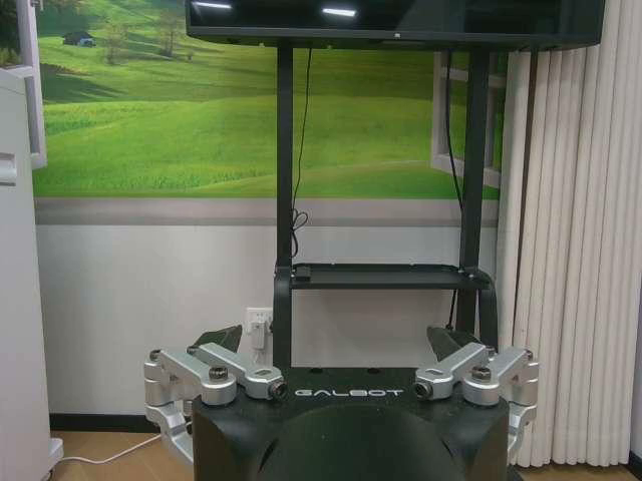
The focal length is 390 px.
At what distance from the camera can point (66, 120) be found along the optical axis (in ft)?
3.84

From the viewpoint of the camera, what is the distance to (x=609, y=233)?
1.04 meters

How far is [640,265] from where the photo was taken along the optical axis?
105.4 centimetres

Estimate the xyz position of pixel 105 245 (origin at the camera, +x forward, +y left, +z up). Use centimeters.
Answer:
(121.9, 65.7, -0.4)

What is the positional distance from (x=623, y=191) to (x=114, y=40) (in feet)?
4.87

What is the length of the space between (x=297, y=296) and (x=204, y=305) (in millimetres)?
297

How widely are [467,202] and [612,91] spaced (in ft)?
1.49

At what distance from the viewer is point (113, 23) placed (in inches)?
44.71

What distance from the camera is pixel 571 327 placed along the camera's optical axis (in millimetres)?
1081

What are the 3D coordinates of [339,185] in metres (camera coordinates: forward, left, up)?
(1.189, -0.071, 0.175)

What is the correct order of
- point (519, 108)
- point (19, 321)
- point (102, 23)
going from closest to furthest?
point (19, 321) < point (519, 108) < point (102, 23)

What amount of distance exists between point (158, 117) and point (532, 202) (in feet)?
3.58

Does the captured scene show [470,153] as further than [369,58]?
No

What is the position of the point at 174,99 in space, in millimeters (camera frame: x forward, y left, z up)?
(1161, 423, 430)

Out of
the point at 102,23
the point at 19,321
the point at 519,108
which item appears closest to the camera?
the point at 19,321

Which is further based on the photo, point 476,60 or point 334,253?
point 334,253

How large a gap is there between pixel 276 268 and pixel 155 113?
597 mm

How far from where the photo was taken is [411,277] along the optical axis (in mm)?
994

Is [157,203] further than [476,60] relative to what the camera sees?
Yes

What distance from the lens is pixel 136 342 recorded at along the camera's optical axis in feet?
4.13

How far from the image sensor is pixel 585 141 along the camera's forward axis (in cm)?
102.3

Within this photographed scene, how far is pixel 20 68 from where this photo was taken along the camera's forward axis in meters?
1.15

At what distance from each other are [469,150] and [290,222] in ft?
1.72
